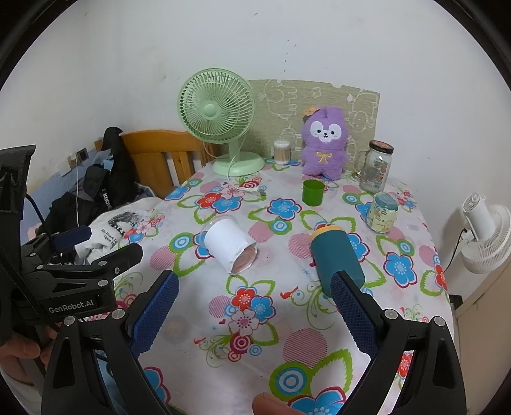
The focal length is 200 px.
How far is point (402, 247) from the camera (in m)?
0.326
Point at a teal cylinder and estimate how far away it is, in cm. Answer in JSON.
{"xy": [332, 251], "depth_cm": 27.7}
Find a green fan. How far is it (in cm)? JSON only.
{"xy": [215, 101], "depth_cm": 42.0}
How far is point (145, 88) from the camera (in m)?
0.647
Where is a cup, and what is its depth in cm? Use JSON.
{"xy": [313, 192], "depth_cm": 43.0}
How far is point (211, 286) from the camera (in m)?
0.298
